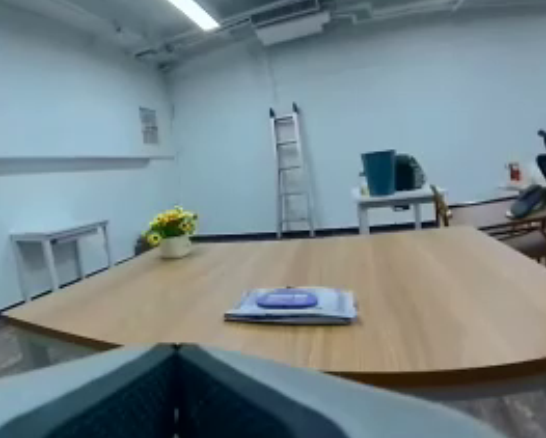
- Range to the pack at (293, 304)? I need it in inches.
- 21.8 inches
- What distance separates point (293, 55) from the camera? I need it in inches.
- 170.1 inches
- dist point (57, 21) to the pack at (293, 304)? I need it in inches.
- 151.7 inches
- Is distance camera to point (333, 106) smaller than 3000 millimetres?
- no
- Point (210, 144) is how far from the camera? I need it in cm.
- 477.7 centimetres
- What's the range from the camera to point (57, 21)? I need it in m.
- 2.502 metres
